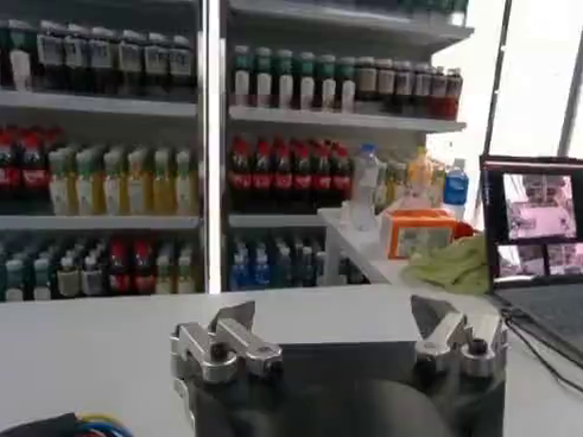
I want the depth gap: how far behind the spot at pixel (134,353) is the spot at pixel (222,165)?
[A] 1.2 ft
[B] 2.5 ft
B
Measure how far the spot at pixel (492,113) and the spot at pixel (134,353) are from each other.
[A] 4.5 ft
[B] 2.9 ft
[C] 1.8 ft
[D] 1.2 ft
A
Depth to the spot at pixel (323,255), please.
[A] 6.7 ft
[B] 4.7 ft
B
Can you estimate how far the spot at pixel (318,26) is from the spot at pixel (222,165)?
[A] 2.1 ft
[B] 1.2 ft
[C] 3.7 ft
A
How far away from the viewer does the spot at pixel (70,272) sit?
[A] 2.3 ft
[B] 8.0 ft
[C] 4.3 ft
C
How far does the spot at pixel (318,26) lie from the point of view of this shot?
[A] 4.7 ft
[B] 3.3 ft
A
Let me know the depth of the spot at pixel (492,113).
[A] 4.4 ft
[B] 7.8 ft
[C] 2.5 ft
A
